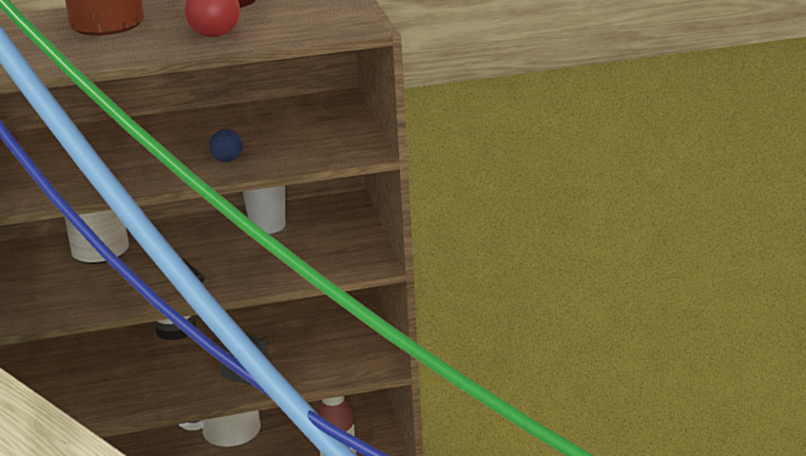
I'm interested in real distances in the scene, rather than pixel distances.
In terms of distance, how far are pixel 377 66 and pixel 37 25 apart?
414 millimetres

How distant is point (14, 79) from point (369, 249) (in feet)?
4.162

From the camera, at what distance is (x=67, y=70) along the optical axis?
1.096 feet

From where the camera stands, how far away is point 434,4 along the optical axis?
10.874 ft

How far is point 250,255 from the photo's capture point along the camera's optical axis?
1.615 m

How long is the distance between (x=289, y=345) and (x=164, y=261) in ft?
4.510

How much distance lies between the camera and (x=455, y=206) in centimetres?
275.8

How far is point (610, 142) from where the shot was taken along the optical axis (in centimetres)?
302.3

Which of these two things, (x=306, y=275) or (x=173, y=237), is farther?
(x=173, y=237)

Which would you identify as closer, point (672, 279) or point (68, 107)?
point (68, 107)

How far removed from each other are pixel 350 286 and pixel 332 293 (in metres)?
1.235

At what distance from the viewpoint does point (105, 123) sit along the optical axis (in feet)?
5.339

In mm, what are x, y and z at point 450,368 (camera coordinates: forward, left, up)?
(295, -11, -33)

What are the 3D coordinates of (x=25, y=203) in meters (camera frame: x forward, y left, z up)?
(1.426, 0.432, 0.028)

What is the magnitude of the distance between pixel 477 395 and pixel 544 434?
0.018 m

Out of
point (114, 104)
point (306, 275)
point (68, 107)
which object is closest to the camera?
point (306, 275)

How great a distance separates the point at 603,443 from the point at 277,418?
21.13 inches

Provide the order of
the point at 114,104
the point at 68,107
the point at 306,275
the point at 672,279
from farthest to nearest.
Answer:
the point at 672,279 > the point at 68,107 > the point at 114,104 > the point at 306,275

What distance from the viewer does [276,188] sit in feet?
5.364

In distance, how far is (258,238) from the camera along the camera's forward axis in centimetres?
31.5

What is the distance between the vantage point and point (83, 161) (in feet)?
1.131

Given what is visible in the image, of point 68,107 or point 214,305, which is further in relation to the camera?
point 68,107

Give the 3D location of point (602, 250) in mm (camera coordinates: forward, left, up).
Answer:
(2550, -407, -46)
